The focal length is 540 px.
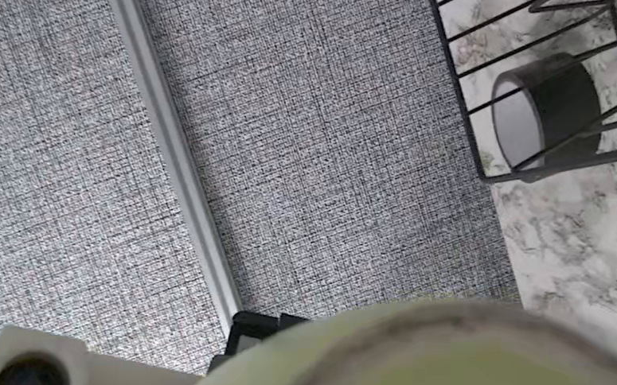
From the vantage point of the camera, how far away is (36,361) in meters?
0.169

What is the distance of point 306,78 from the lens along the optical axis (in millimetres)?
787

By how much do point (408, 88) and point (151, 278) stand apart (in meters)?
0.448

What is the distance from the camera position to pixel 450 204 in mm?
783

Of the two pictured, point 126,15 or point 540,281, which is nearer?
point 540,281

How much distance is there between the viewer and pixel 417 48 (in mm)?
787

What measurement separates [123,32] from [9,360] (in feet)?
2.240

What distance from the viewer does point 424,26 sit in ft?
2.587

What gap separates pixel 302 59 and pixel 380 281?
31.7 cm

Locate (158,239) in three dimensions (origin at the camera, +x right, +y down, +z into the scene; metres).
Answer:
(-0.214, 0.066, 0.771)

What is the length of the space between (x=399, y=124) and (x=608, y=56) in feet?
1.255

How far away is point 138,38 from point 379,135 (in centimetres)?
35.5

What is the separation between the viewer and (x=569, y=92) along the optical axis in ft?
1.433

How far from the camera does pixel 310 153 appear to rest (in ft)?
2.577

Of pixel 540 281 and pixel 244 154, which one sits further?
pixel 244 154

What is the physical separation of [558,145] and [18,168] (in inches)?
27.05

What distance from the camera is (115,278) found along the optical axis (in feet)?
2.507

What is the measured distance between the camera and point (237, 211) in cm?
78.4

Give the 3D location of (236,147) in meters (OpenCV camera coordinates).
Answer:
(-0.103, -0.056, 0.786)

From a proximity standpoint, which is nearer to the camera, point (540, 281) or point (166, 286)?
point (540, 281)

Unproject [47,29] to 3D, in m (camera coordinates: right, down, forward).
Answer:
(-0.355, -0.202, 0.777)
